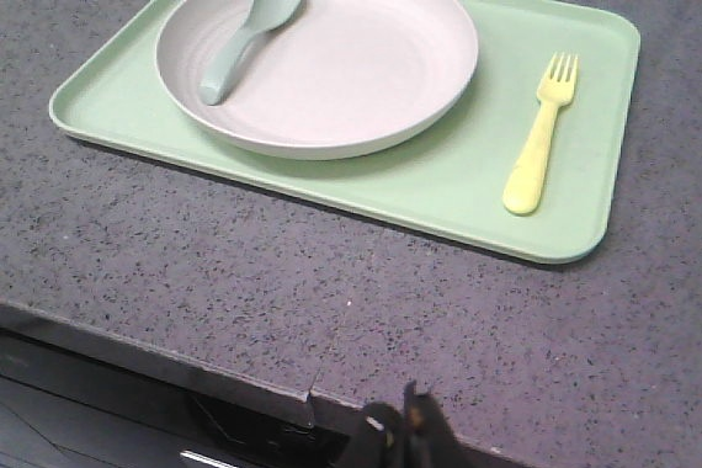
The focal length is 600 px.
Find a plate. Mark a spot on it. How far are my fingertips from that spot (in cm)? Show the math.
Where the fingertips would meet: pixel (405, 447), depth ≈ 11.7 cm
Plate: pixel (357, 74), depth ≈ 44.9 cm
Ahead = object depth − fingertip depth = 44.9 − 11.7 = 33.2 cm
Right of the fingertips ≈ -2.7 cm
Down from the fingertips ≈ -18.4 cm
Distance = √(ahead² + right² + down²) = √(33.2² + (-2.7)² + (-18.4)²) = 38.1 cm
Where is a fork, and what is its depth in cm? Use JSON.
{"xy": [559, 79], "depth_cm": 45.5}
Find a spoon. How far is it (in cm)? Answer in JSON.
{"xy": [261, 21], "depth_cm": 46.9}
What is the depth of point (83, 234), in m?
0.36
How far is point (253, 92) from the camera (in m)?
0.43
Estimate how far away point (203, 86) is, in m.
0.42
